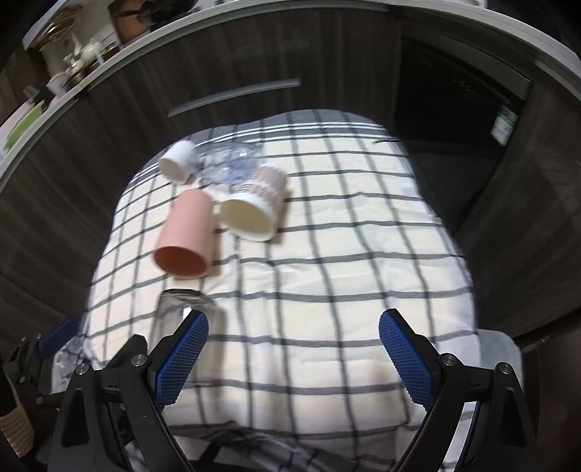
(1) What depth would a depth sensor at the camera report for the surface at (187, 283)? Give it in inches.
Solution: About 10.8 in
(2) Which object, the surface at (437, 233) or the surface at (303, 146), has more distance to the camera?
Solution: The surface at (303, 146)
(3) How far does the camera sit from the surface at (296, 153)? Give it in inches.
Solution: About 15.3 in
